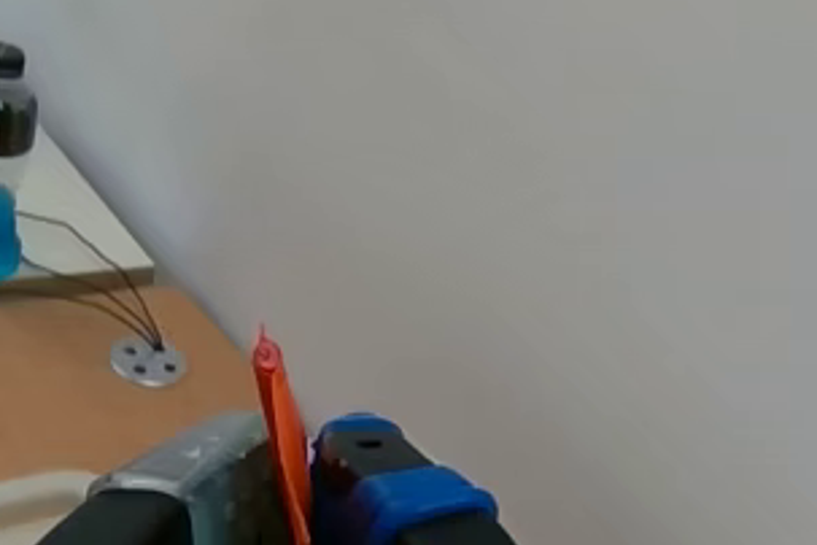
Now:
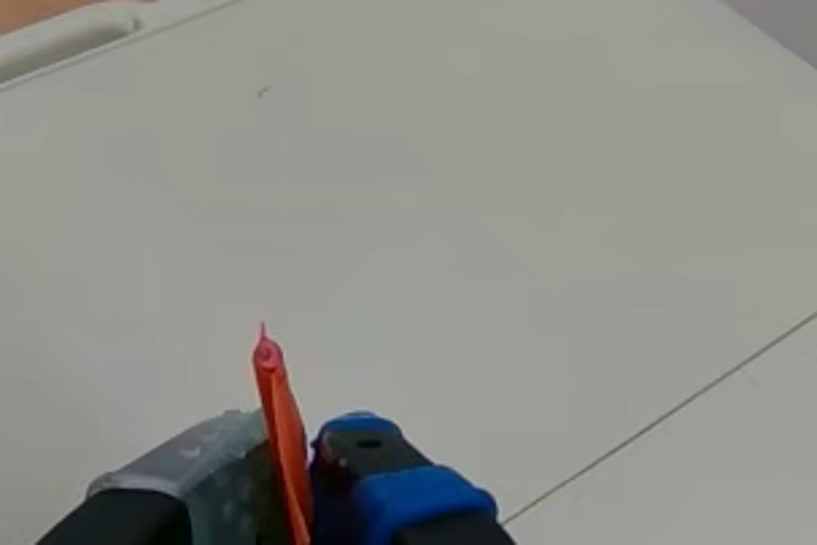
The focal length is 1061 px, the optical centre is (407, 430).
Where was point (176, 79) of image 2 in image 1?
out of view
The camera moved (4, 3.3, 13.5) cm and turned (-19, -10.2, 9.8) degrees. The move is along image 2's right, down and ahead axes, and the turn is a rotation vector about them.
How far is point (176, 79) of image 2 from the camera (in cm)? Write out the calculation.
In image 1: out of view, so can't triangulate
Depth: about 40.1 cm
